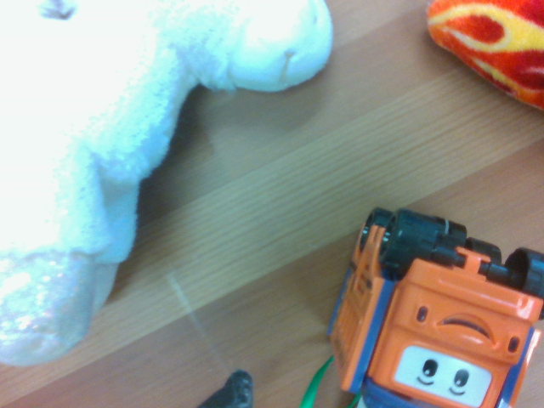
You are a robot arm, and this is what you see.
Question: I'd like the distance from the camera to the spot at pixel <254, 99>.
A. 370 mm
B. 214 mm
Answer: B. 214 mm

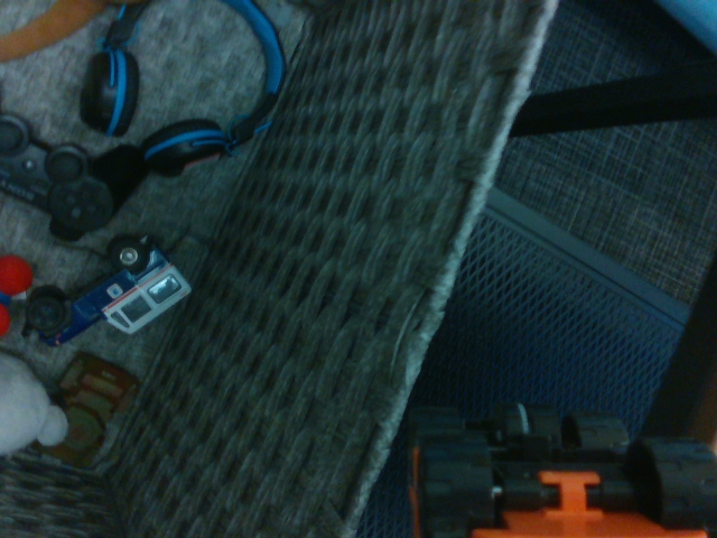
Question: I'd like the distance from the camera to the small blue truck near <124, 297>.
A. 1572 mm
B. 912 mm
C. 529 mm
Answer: C. 529 mm

